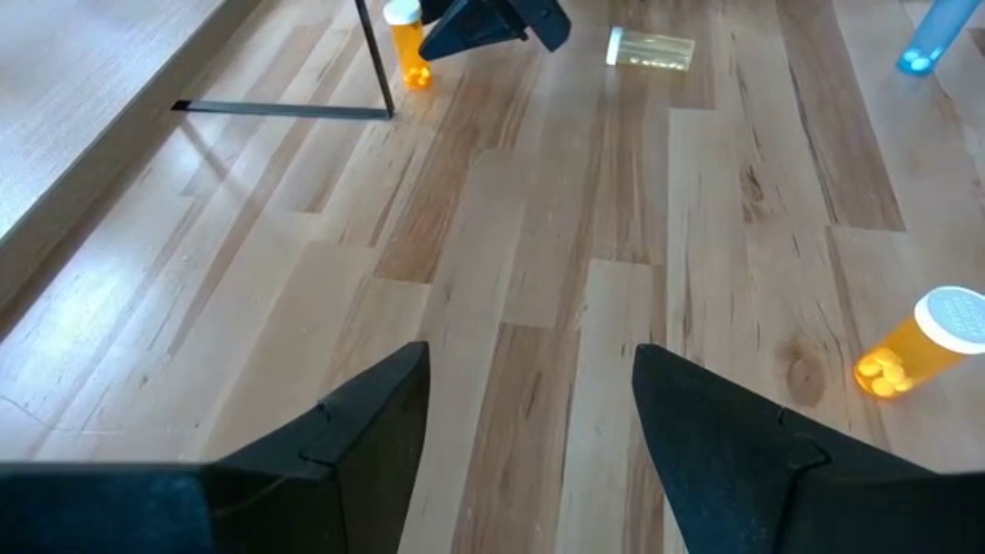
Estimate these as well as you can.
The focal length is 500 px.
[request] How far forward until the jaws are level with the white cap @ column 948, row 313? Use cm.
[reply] 7.7
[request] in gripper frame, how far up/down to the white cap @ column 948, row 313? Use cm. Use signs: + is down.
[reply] 2.0
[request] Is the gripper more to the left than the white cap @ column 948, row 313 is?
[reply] Yep.
